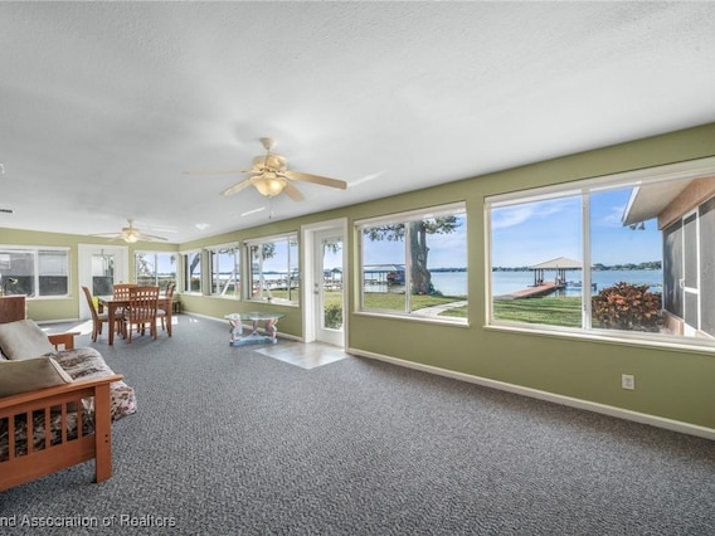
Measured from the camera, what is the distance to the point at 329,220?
503 centimetres

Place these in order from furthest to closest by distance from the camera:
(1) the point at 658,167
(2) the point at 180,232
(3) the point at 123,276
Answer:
(3) the point at 123,276 > (2) the point at 180,232 > (1) the point at 658,167

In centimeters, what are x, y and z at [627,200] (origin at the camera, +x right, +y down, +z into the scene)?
(227, -57, 275)

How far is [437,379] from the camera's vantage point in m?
3.61

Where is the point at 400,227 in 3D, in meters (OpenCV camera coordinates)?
(0.58, -0.55, 4.34)

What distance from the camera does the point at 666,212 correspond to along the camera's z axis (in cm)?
267

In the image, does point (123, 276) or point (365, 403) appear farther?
point (123, 276)

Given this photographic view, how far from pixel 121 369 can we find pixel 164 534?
10.5 ft

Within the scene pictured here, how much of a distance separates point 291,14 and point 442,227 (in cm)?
301

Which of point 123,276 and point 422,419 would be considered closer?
point 422,419

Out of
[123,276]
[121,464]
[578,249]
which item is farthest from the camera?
[123,276]

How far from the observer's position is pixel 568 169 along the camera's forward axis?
290 cm

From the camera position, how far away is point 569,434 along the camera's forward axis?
7.87 ft

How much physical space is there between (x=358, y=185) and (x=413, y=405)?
7.86 feet

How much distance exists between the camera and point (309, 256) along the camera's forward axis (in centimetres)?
550

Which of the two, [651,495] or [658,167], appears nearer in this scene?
[651,495]

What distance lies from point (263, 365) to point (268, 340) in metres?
1.38

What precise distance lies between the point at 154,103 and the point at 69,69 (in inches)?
15.1

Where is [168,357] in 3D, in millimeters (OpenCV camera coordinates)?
(-2685, 1271, 4458)

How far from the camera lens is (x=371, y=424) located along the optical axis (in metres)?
2.55

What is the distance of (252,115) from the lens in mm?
2005

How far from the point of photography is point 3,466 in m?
1.56

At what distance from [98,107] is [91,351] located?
251 centimetres
